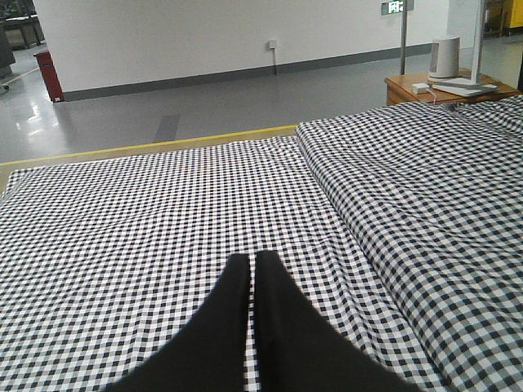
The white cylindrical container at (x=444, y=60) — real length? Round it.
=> 18 centimeters
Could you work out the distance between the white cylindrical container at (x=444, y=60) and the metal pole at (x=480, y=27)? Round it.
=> 24 centimeters
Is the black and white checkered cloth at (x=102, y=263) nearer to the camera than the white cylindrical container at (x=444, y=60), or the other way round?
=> the black and white checkered cloth
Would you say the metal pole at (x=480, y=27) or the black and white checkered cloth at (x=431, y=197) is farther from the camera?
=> the metal pole
